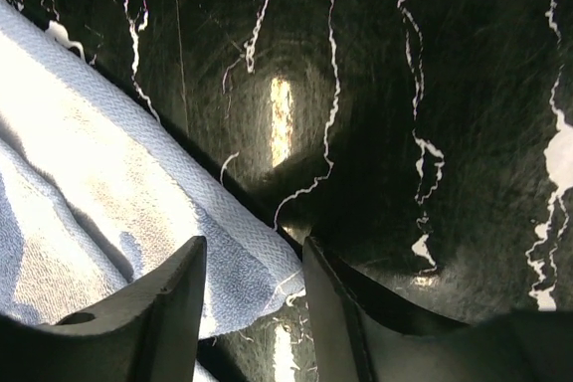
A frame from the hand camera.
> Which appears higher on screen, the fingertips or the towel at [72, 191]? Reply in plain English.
In the image, the towel at [72, 191] appears higher than the fingertips.
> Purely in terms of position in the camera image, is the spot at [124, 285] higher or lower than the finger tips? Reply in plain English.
In the camera image, the spot at [124, 285] appears lower than the finger tips.
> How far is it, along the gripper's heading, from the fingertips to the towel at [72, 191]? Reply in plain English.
Something like 4 cm.
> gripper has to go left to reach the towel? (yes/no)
Yes.
